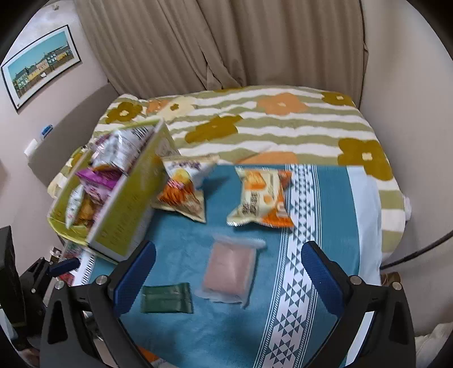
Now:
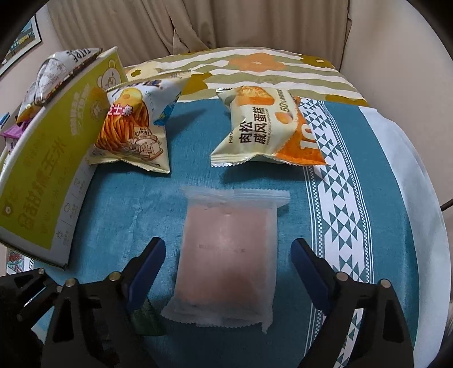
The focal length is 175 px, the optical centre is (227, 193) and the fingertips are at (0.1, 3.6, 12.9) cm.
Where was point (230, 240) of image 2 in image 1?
[231, 262]
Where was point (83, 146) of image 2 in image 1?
[148, 196]
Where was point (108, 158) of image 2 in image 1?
[166, 207]
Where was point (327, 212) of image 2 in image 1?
[290, 253]
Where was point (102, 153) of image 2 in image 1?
[162, 203]
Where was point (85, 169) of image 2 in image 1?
[149, 211]
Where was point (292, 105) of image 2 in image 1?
[276, 188]
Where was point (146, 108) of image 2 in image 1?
[192, 183]
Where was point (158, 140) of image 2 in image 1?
[199, 202]
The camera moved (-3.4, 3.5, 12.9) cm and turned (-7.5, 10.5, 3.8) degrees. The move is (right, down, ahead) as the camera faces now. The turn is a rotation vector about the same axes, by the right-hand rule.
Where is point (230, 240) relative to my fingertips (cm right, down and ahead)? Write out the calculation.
Match in image 1: (231, 262)
Lens distortion: small
With the camera's turn undone = (231, 262) rotated by (7.5, -10.5, -3.8) degrees = (203, 238)
Parallax in x = 203 - 230 = -27 px
Pixels from centre = 203 - 227 = -24 px
Depth = (focal length * move right - pixels from centre * move ahead) / parallax = (175 * (-3.4) - (-24) * 12.9) / (-27) = (-595 - (-309.6)) / (-27) = -285.4 / (-27) = 10.6 cm
Right of the camera = (x - centre x) * depth / focal length = (230 - 227) * 10.6 / 175 = 0.2 cm
Down from the camera = (y - centre y) * depth / focal length = (240 - 193) * 10.6 / 175 = 2.8 cm
Offset = (right, down, depth) - fingertips = (0.2, 2.8, 10.6) - (0.1, 3.6, 12.9) = (0.1, -0.8, -2.3) cm
Would closing now pinch that exact spot? maybe
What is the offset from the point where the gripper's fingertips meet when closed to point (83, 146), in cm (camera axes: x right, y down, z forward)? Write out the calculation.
Match in image 1: (148, 196)
Lens distortion: too large to triangulate
Depth by eye ≈ 15.3 cm
Right of the camera ≈ -17.6 cm
Down from the camera ≈ -5.8 cm
Offset = (right, down, depth) - fingertips = (-17.6, -5.8, 15.3) - (0.1, 3.6, 12.9) = (-17.7, -9.4, 2.4) cm
Would closing now pinch that exact spot? no
